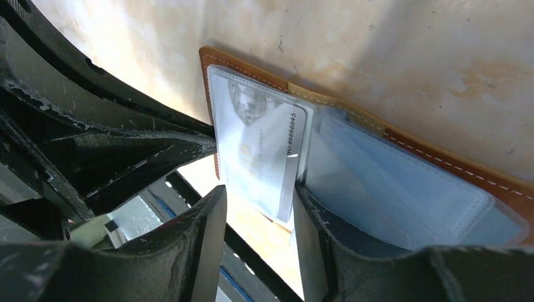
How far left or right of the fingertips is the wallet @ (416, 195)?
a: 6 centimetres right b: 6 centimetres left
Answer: a: 6 centimetres right
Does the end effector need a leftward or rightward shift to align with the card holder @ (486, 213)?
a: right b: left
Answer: a: right
